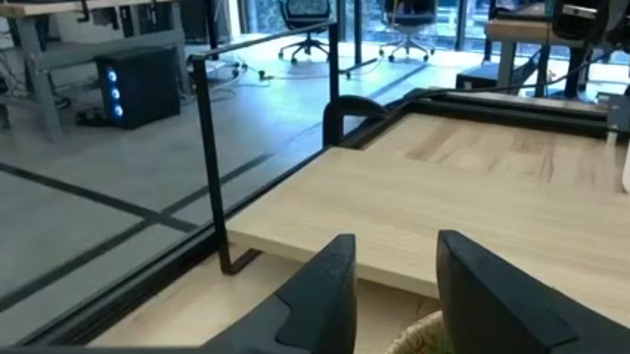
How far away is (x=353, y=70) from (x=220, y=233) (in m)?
4.140

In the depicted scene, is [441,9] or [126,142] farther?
[441,9]

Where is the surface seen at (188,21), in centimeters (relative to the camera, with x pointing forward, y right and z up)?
(448.0, -116.3, 143.9)

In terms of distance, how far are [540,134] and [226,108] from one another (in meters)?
3.237

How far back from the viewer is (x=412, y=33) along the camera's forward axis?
450.0cm

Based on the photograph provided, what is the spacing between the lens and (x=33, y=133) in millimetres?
3383

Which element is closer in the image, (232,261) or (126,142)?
(232,261)

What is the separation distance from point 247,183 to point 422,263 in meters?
2.179

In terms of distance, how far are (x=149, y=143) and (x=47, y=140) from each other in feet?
2.312

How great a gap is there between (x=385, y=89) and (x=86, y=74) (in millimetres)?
2231

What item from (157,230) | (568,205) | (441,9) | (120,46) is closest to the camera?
(568,205)

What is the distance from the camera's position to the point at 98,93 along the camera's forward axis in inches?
142.47

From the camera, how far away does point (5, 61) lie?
132.40 inches

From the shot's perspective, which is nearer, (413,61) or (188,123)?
(188,123)

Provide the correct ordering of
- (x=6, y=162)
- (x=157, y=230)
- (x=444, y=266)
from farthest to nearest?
(x=6, y=162)
(x=157, y=230)
(x=444, y=266)

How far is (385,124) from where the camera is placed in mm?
720

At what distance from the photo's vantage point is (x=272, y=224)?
0.388 m

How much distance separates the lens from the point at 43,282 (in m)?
1.831

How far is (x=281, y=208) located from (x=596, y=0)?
1.337ft

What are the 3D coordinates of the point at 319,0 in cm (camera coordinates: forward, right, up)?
(468.4, 5.0, 173.5)

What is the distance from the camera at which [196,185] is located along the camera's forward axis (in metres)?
2.536

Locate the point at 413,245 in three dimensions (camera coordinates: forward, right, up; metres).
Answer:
(0.351, 0.074, -0.051)

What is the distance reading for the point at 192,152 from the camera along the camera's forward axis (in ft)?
9.730
